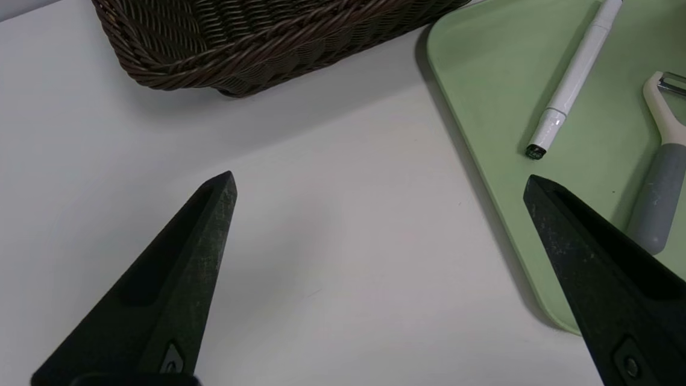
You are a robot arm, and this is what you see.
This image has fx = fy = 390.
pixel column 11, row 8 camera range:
0.373m
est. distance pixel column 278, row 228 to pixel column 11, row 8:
0.339m
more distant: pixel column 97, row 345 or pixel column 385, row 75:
Pixel column 385, row 75
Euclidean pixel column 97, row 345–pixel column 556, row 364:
0.287m
